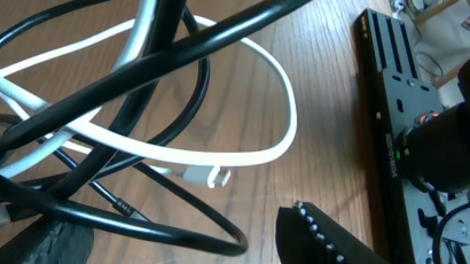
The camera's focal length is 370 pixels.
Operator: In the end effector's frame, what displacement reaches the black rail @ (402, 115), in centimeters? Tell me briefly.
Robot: You'd move 20.9 centimeters right, 10.6 centimeters down and 24.2 centimeters forward.
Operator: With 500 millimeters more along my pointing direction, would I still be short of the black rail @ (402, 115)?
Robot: No
